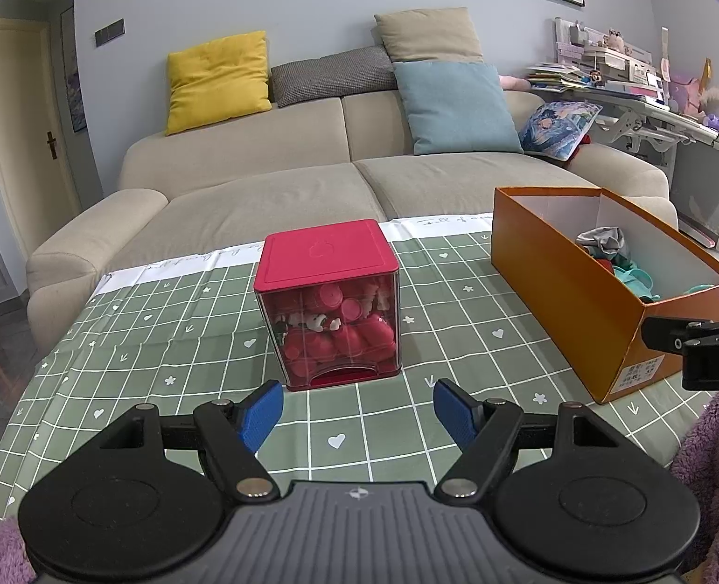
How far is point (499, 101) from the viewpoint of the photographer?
3.633 ft

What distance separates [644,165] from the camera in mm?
816

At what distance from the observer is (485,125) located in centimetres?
109.4

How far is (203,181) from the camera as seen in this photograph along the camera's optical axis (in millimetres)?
1176

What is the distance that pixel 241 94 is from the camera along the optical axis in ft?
3.64

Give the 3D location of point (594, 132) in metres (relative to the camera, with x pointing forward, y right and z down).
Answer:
(1.210, 1.077, -0.745)

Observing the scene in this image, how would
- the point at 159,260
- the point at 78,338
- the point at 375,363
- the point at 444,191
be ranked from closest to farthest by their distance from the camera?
the point at 375,363
the point at 78,338
the point at 159,260
the point at 444,191

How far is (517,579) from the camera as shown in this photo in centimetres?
3.4

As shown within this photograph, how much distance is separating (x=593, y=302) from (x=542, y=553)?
286 millimetres

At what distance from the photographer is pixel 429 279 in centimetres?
46.4

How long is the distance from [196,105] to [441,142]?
92.3 centimetres

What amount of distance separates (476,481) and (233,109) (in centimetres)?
137.1

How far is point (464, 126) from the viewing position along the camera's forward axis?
3.564 feet

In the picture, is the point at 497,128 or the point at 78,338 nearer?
the point at 78,338

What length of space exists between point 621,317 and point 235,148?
50.36 inches

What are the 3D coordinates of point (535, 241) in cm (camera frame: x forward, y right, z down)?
(34.8, 19.4, -5.6)

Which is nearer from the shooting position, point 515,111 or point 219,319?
point 219,319

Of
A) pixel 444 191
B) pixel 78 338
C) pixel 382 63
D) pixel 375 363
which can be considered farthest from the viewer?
pixel 382 63

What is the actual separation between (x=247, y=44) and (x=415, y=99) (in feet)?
2.35

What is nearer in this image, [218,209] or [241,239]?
[241,239]

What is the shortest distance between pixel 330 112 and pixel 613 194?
1.05 m

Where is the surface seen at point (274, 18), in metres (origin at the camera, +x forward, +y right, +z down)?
(1.092, -0.352, -1.144)

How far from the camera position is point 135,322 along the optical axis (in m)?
0.45
